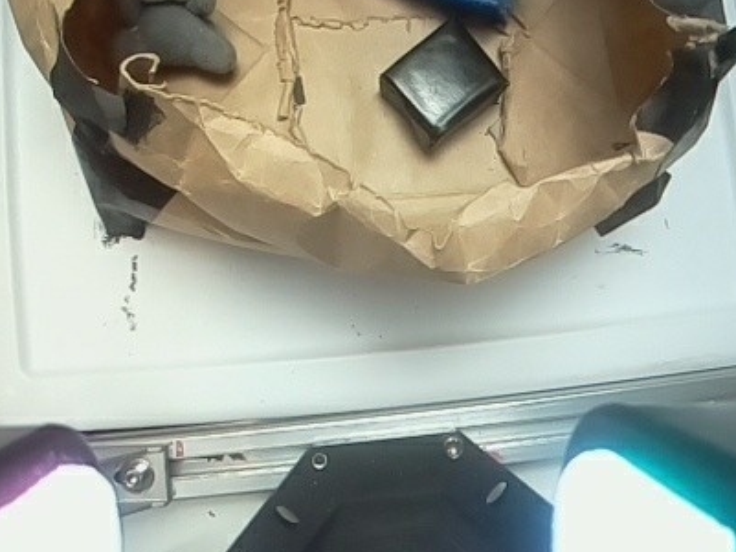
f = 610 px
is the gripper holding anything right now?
no, nothing

Identify the one closer to the camera: the spot at pixel (527, 220) or the spot at pixel (509, 488).
the spot at pixel (527, 220)

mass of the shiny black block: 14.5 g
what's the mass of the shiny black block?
14.5 g

What's the as-the-crow-flies distance from the spot at pixel (670, 109) to the brown paper bowl at (309, 178)?
4.3 inches

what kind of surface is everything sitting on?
a smooth white surface

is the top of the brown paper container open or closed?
open

Is the spot at pixel (434, 263) nearer to the camera than the spot at pixel (669, 226), or the other way round?
the spot at pixel (434, 263)

The brown paper bowl at (309, 178) is how far from the camera?
6.8 inches

